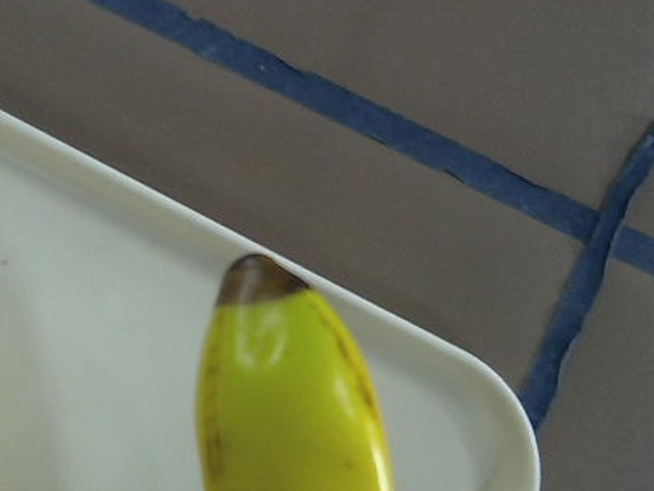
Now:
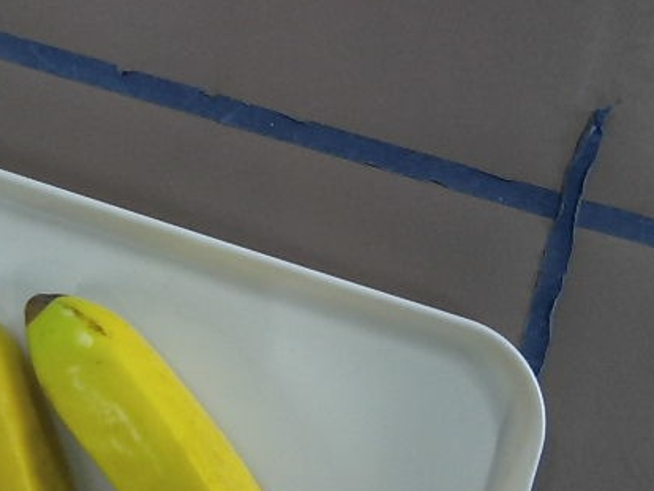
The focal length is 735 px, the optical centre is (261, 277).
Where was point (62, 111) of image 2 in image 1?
[3, 7]
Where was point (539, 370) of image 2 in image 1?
[538, 426]
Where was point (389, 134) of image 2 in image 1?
[404, 106]
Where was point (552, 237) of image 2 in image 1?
[579, 265]
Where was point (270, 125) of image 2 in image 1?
[260, 69]
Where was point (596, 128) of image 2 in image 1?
[653, 141]
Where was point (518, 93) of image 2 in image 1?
[569, 83]
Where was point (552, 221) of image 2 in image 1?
[582, 245]
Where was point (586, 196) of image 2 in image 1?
[629, 222]
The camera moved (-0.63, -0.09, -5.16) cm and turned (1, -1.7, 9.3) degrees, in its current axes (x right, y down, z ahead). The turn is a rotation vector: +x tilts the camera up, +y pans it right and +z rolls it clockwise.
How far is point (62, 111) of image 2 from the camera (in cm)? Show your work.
Same point in image 1: (3, 7)
Lens distortion: small
Without the rotation = (3, 7) rotated by (-1, 1.7, -9.3) degrees = (-10, 67)
Shift in x = -10 - 62 = -72 px
Pixels from centre = -10 - 261 = -271 px
Depth = (focal length * move right - pixels from centre * move ahead) / shift = (735 * (-0.63) - (-271) * (-5.16)) / (-72) = (-463.05 - 1398.36) / (-72) = -1861.41 / (-72) = 25.9 cm
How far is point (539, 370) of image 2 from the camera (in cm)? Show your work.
Same point in image 1: (538, 426)
Lens distortion: small
Without the rotation = (538, 426) rotated by (-1, 1.7, -9.3) degrees = (586, 392)
Shift in x = 586 - 539 = 47 px
Pixels from centre = 586 - 261 = 325 px
Depth = (focal length * move right - pixels from centre * move ahead) / shift = (735 * (-0.63) - 325 * (-5.16)) / 47 = (-463.05 - (-1677)) / 47 = 1213.95 / 47 = 25.8 cm
